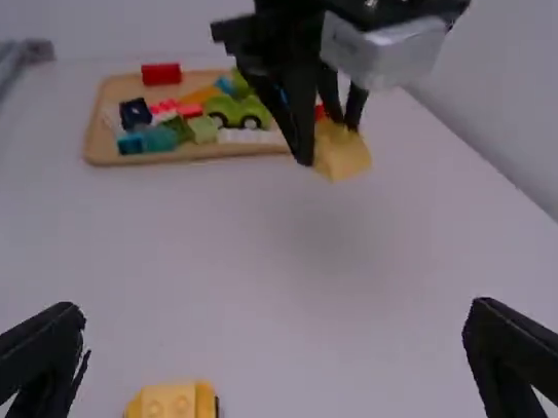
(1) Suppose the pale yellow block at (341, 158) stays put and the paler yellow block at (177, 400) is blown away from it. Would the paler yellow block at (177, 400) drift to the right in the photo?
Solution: no
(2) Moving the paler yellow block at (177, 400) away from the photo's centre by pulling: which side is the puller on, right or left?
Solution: left
